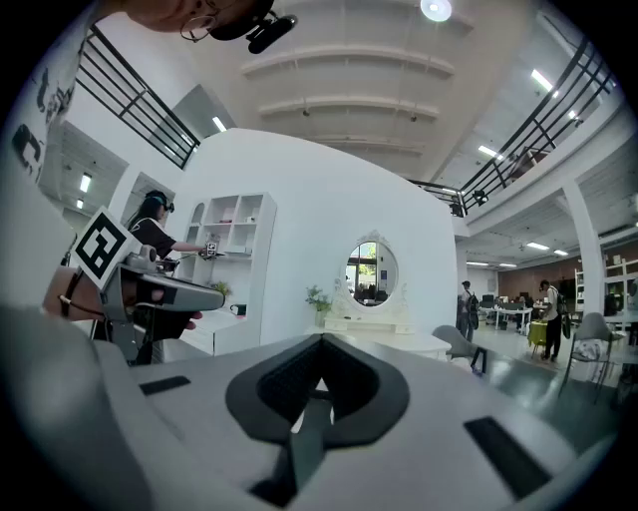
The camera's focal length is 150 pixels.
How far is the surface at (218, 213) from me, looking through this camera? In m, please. Maybe 1.41 m.
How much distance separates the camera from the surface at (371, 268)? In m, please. I'd say 1.27 m.
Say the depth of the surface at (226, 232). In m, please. I'd estimate 1.33 m.
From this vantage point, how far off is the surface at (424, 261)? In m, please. Approximately 1.21 m.
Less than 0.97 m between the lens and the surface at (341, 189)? no
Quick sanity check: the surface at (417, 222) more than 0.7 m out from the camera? yes
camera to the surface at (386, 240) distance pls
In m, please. I'd estimate 1.23 m.
